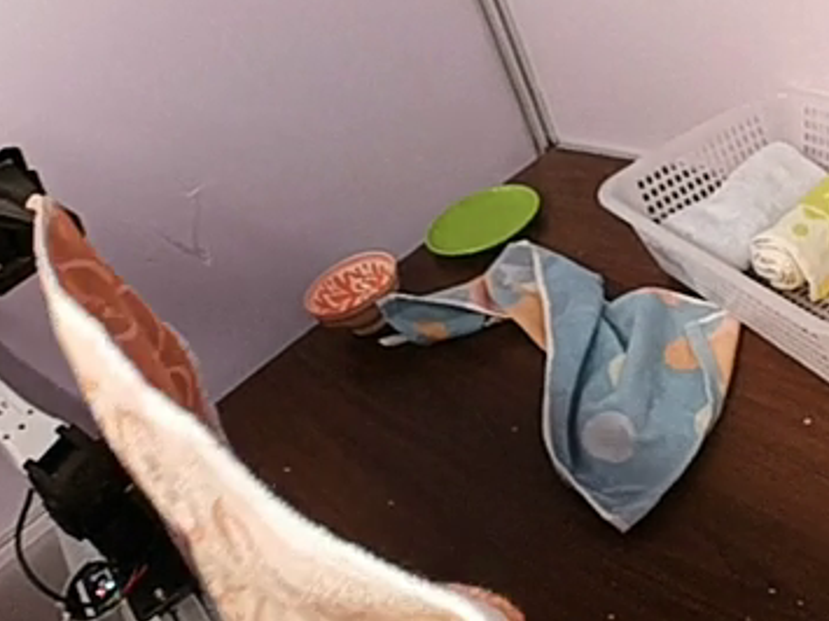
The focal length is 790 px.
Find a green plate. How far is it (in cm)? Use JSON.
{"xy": [486, 218], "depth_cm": 99.3}
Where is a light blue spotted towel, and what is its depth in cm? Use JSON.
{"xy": [638, 363], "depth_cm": 65.8}
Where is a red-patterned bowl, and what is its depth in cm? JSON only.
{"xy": [342, 299], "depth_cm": 86.9}
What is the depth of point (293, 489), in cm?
72.5
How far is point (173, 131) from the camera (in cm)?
84.8
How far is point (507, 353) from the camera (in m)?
0.774
